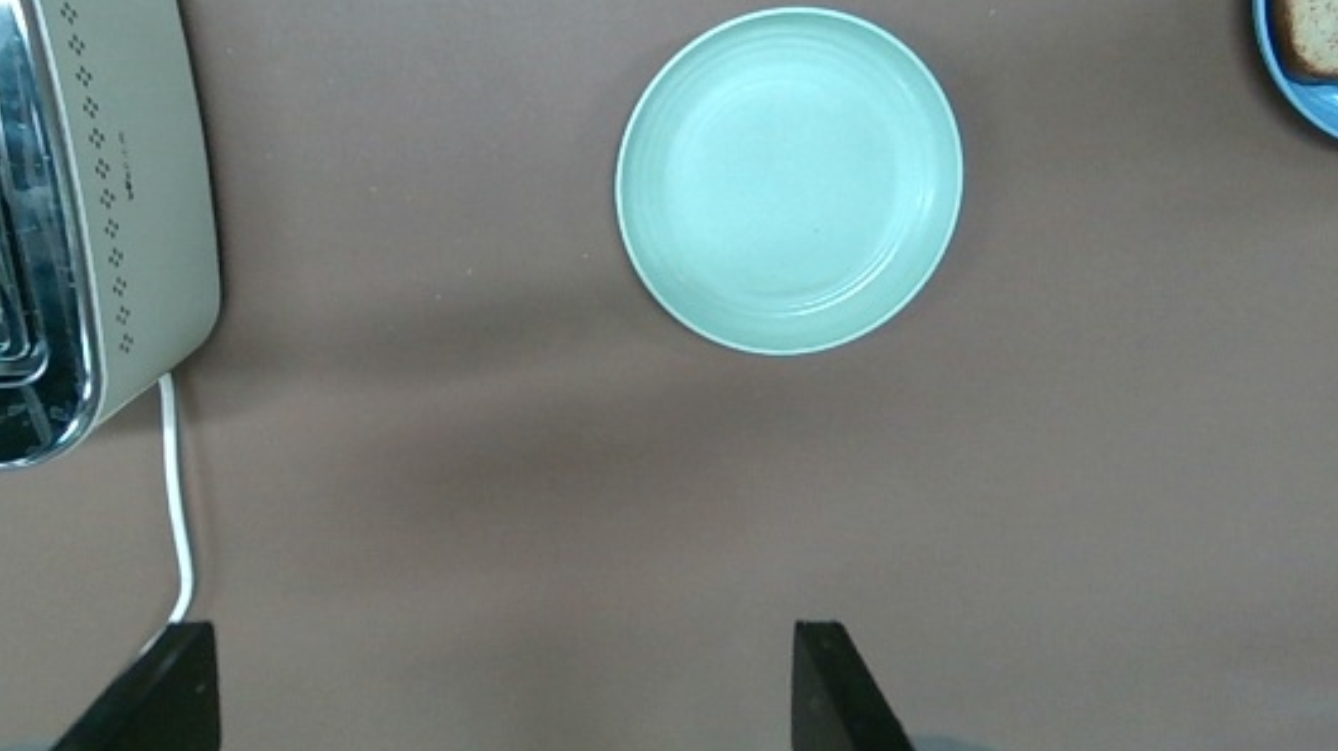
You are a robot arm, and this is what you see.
teleop here, will the blue plate seen at (789, 162) fit between the pads at 9.5 centimetres open? -> no
